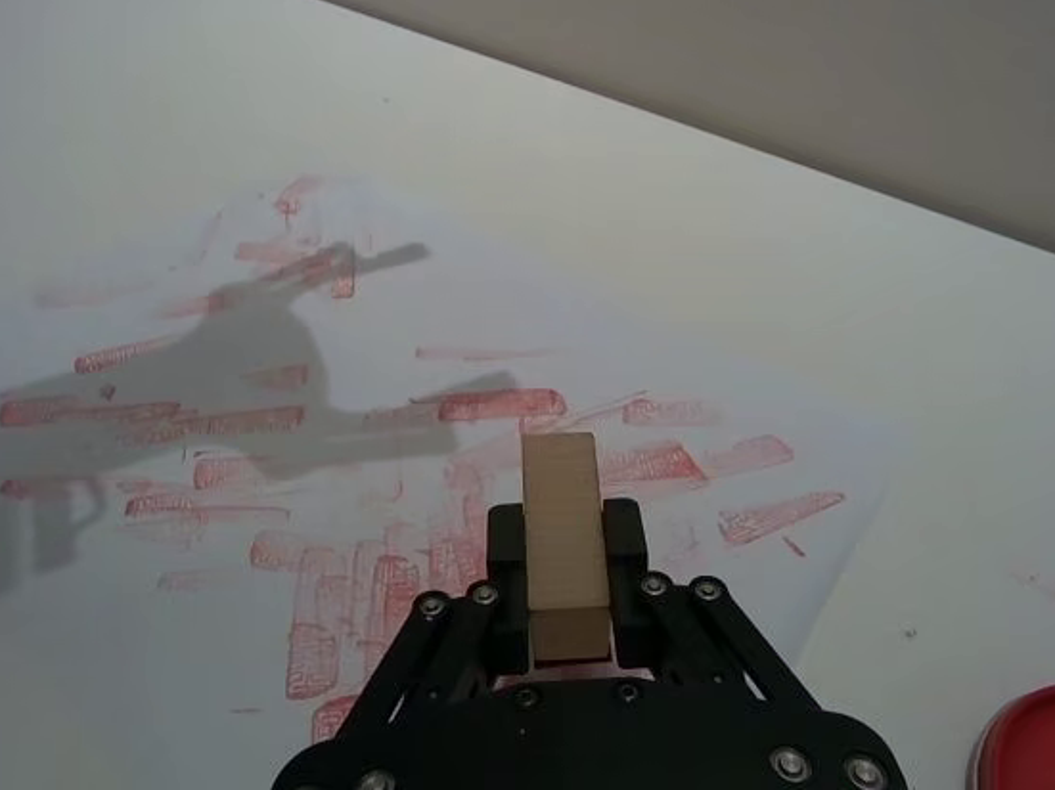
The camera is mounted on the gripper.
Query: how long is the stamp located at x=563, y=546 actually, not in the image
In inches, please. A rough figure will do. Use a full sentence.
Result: Tip to tip, the stamp located at x=563, y=546 measures about 2 in.
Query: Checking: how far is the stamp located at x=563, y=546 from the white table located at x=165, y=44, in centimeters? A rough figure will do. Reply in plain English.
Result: Straight-line distance, the stamp located at x=563, y=546 to the white table located at x=165, y=44: 46 cm.
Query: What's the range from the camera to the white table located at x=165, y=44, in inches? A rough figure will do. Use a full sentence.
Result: Along the camera's viewing axis, the white table located at x=165, y=44 is 19 in out.
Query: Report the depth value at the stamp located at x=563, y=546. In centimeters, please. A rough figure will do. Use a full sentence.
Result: In this image, the depth of the stamp located at x=563, y=546 is roughly 16 cm.
